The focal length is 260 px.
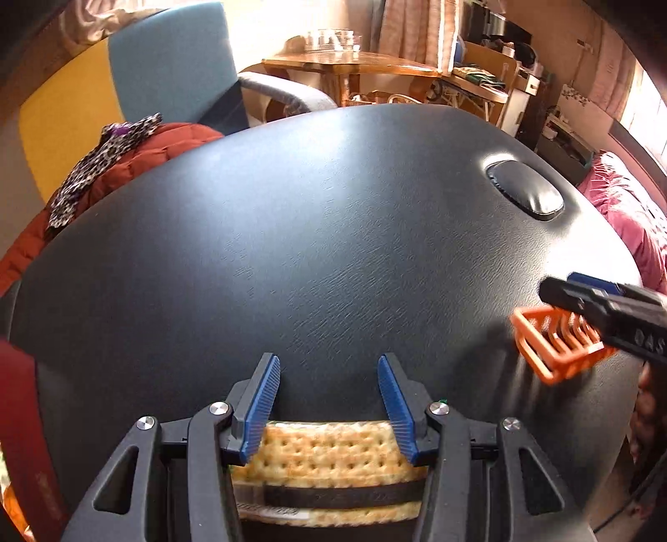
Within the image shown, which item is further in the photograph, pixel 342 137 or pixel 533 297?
pixel 342 137

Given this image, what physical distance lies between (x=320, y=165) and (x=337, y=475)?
24.6 cm

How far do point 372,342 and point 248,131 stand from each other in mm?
306

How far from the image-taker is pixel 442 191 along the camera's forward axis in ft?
0.710

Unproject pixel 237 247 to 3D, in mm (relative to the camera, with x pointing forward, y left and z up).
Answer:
(175, 65, 32)

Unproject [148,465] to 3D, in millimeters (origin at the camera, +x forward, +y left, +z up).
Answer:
(46, 51, -49)

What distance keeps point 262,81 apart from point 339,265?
64.0 cm

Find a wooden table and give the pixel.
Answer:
[345, 62]

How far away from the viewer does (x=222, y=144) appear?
264mm

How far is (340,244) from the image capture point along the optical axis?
0.176m

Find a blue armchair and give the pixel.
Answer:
(175,62)

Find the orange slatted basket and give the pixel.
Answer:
(546,350)

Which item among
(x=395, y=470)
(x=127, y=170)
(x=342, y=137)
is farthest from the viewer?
(x=127, y=170)

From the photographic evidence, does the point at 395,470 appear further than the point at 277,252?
No

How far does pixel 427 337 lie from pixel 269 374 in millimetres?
91

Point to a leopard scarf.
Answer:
[106,154]

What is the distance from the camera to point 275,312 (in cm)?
14.8

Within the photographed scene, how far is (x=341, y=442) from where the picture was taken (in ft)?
0.305

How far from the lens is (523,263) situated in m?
0.173

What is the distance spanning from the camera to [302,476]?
0.085 metres

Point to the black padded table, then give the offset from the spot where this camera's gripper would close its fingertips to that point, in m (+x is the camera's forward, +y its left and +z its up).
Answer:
[333, 229], offset (0.053, -0.004, 0.080)

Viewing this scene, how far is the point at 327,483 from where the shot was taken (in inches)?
3.27
